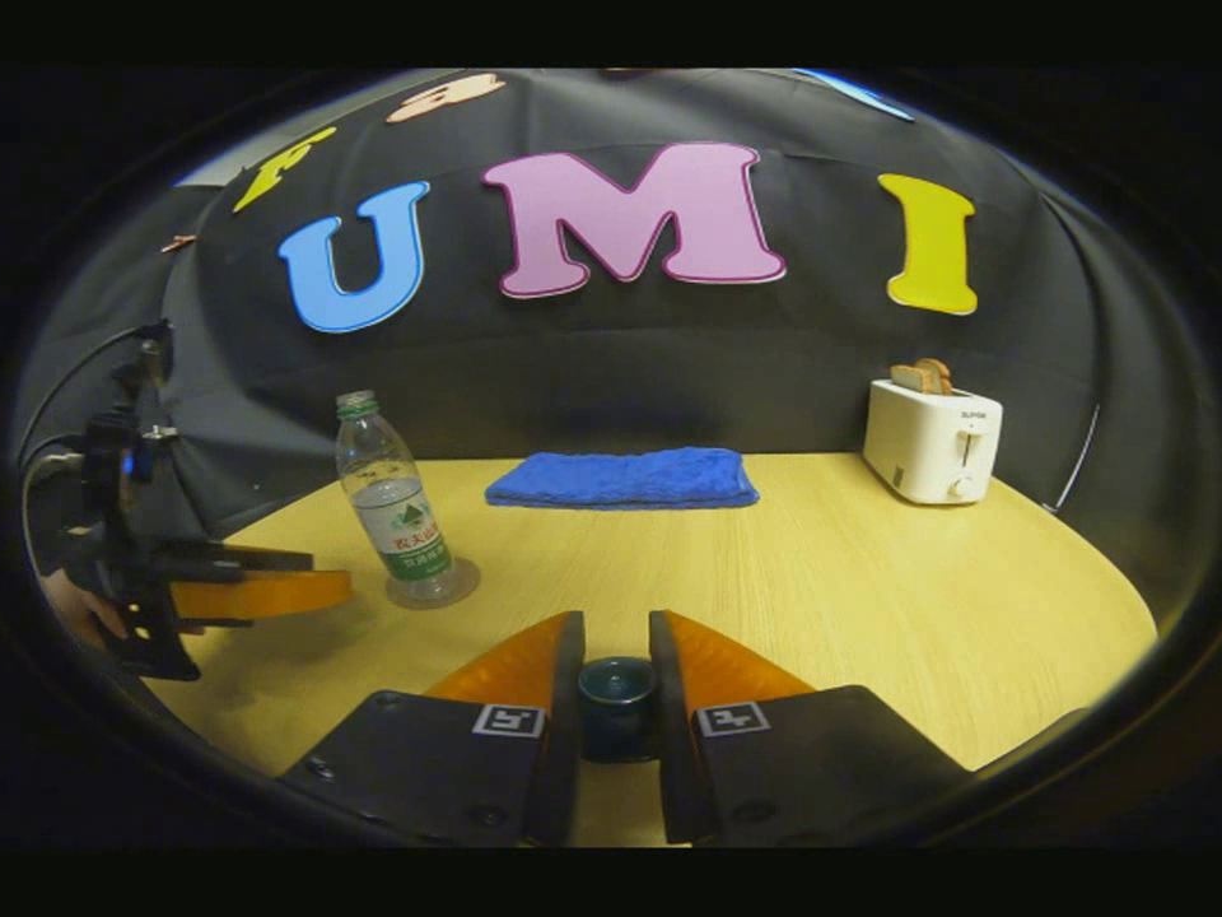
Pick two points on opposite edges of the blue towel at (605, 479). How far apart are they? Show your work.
Real span ≈ 35.5 cm
Opposite edges: (495, 482), (746, 476)
Span in pixels = √((746 - 495)² + (482 - 476)²) = 251 px
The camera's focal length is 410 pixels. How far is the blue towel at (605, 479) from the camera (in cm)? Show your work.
Distance = focal length × real span / span in pixels = 410 × 35.5 / 251 = 58.0 cm
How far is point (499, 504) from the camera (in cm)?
54.2
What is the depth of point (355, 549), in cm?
43.5
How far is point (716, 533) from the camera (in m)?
0.431
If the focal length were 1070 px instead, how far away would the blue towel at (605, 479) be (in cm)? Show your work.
Distance = focal length × real span / span in pixels = 1070 × 35.5 / 251 = 151.3 cm
